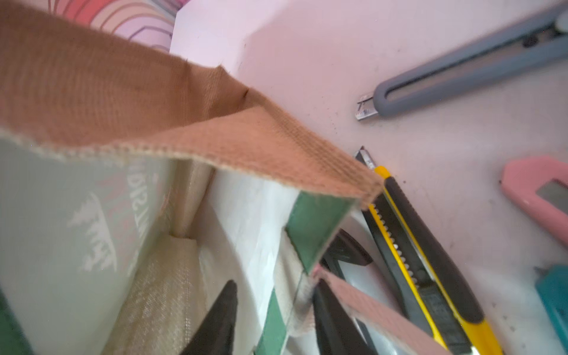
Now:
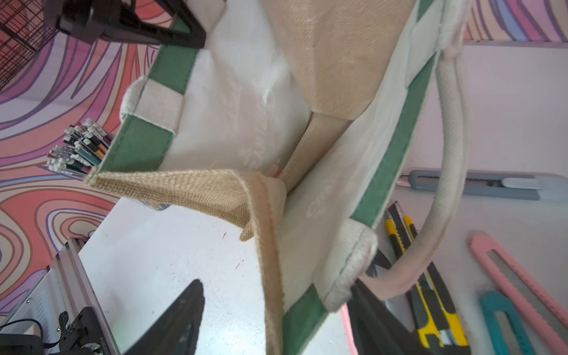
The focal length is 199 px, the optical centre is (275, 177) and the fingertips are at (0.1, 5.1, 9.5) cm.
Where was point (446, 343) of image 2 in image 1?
out of view
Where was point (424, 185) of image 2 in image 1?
[400, 102]
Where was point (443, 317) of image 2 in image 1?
[459, 331]
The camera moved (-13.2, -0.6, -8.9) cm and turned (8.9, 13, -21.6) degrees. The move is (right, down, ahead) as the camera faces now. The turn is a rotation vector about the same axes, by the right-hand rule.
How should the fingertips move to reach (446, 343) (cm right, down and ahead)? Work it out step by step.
In image 1: out of view, so can't triangulate
Depth ≈ 19.3 cm
Right of the camera ≈ 16.7 cm
Down from the camera ≈ 15.0 cm
From the fingertips = (right, down, depth) − fingertips = (16.7, 15.0, 19.3) − (0.1, 5.1, 9.5) = (16.6, 9.9, 9.8) cm
Between the fingers? no
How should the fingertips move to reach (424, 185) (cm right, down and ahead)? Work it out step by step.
In image 1: (400, 102)
Lens distortion: small
Corrected for the turn = (400, 102) rotated by (-8.9, -13, 21.6) degrees = (353, 177)
Disparity in x = 353 − 424 = -71 px
Pixels from centre = 353 − 275 = 78 px
Depth = (focal length × move right − pixels from centre × move ahead) ÷ disparity = (199 × (-13.2) − 78 × (-8.9)) ÷ (-71) = (-2626.8 − (-694.2)) ÷ (-71) = -1932.6 ÷ (-71) = 27.2 cm
Right of the camera = (x − centre x) × depth ÷ focal length = (424 − 275) × 27.2 ÷ 199 = 20.4 cm
Down from the camera = (y − centre y) × depth ÷ focal length = (185 − 177) × 27.2 ÷ 199 = 1.1 cm
From the fingertips = (right, down, depth) − fingertips = (20.4, 1.1, 27.2) − (0.1, 5.1, 9.5) = (20.3, -4.0, 17.7) cm
Between the fingers? no
